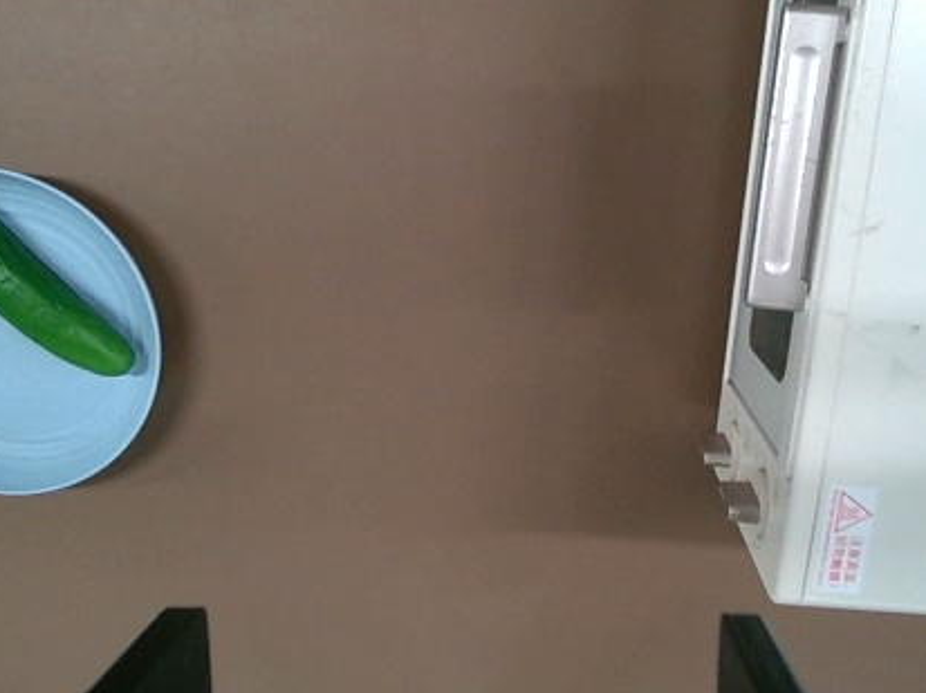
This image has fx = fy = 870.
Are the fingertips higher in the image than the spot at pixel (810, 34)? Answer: No.
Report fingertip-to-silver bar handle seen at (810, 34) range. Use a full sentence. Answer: The gap between the jaw tips and the silver bar handle seen at (810, 34) is about 304 millimetres.
